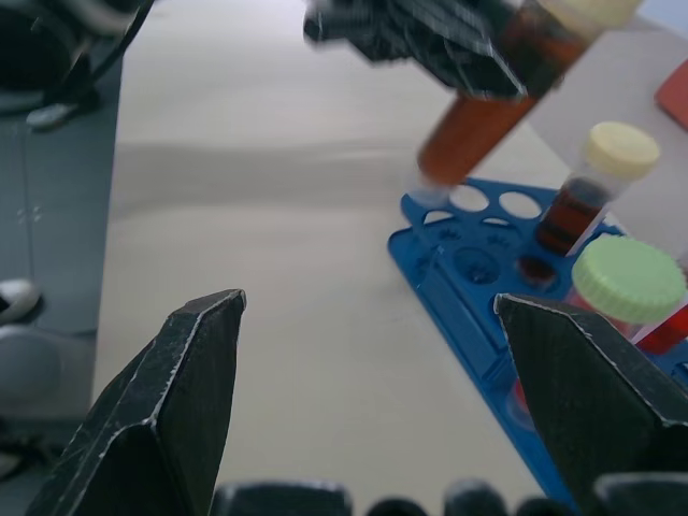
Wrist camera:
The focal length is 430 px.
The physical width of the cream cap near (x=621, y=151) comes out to 3.5cm.
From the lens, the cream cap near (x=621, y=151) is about 20.1cm away.
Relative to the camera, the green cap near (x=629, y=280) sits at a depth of 15.1cm.
